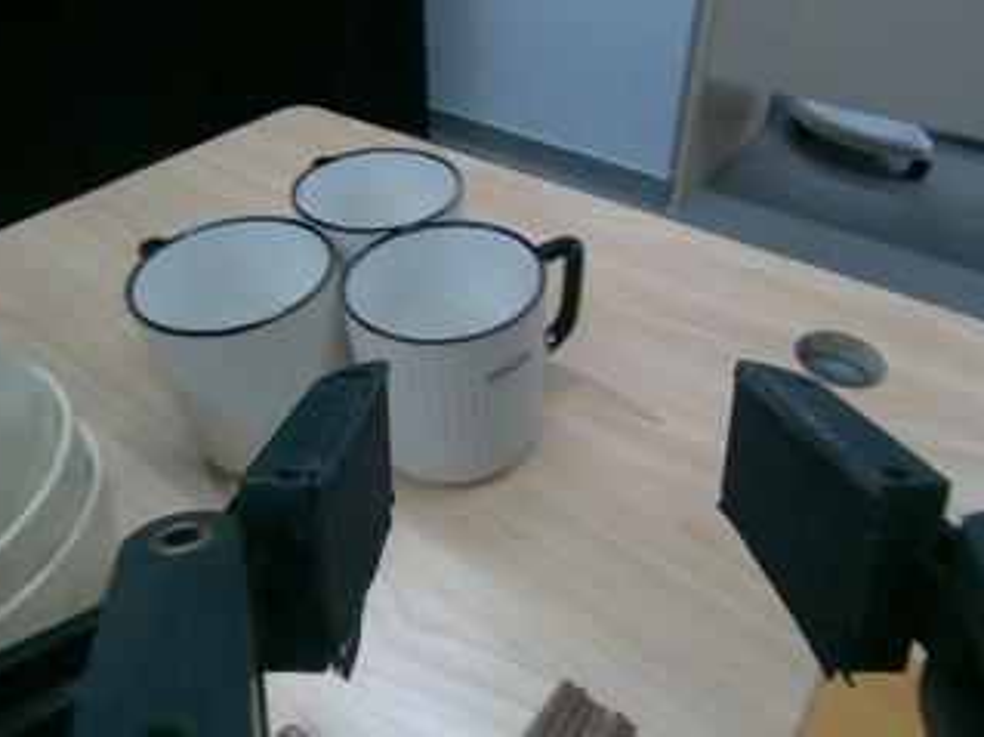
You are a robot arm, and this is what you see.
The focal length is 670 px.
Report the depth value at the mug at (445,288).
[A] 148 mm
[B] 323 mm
B
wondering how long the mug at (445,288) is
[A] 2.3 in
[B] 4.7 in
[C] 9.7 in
B
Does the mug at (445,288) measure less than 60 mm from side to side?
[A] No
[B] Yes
A
